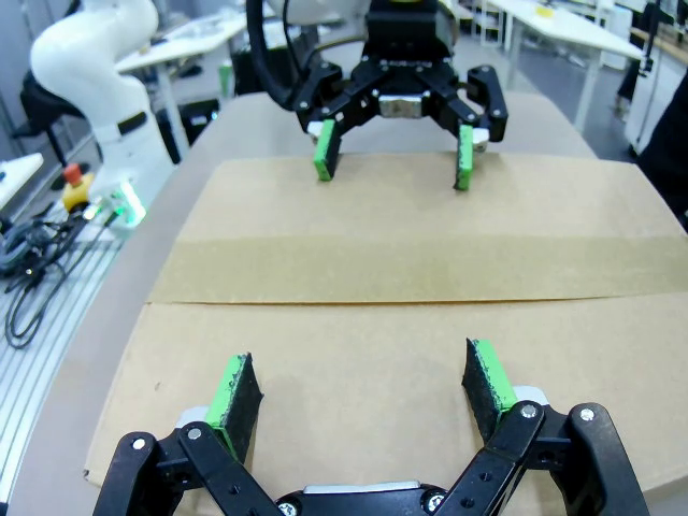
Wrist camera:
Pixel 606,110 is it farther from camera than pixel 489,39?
No.

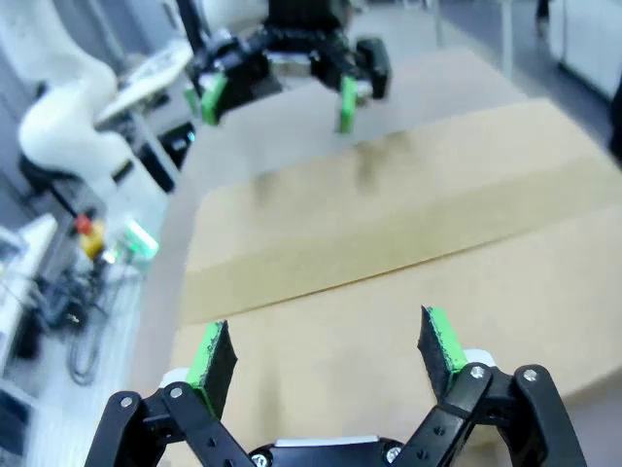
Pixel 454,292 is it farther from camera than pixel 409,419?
Yes.

